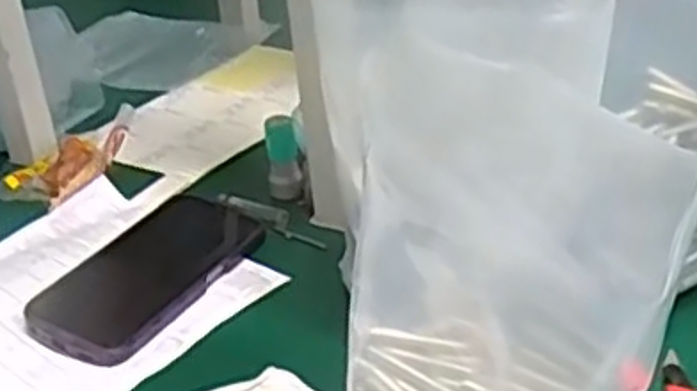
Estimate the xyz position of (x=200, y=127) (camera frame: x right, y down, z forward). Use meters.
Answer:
(-0.132, -0.060, 0.889)

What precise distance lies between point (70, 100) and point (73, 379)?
404 mm

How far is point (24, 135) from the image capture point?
2.834 feet

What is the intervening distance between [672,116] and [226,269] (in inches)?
11.75

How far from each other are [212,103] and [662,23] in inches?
20.41

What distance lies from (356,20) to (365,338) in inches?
7.20

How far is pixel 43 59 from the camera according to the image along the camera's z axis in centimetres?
89.1

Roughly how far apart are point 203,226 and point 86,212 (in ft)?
0.337

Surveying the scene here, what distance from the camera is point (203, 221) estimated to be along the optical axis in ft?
2.384

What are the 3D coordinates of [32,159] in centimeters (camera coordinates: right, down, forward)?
(-27.7, -3.2, 87.3)

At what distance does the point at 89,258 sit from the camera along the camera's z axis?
2.216 ft

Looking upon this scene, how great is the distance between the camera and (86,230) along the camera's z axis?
0.743 m

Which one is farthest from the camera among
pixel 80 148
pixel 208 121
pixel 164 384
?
pixel 208 121

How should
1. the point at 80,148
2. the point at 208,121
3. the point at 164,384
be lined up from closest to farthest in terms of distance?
the point at 164,384 < the point at 80,148 < the point at 208,121

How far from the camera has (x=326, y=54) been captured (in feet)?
1.764

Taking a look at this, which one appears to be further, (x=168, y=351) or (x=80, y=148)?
(x=80, y=148)

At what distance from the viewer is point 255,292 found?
65.4 centimetres

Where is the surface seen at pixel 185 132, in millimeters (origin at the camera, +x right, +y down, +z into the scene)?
(-143, -55, 879)

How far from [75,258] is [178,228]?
76 mm

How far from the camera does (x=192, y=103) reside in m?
0.948

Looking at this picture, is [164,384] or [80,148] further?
[80,148]

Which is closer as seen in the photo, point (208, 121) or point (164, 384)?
point (164, 384)

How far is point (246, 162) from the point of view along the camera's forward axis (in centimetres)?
83.3
